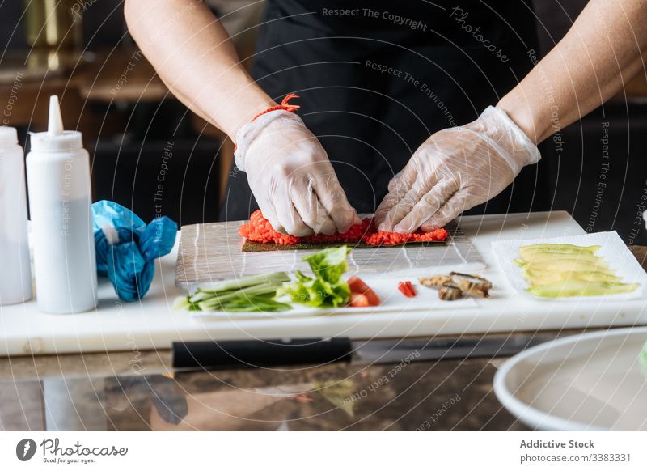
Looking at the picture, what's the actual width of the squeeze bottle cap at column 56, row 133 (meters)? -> It's about 0.042 m across.
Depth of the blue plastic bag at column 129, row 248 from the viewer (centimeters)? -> About 95.2 cm.
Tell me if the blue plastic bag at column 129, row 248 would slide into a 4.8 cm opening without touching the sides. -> No
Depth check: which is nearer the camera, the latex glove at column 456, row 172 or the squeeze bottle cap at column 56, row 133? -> The squeeze bottle cap.
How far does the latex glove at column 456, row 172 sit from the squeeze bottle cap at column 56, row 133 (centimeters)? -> About 42.1 cm.
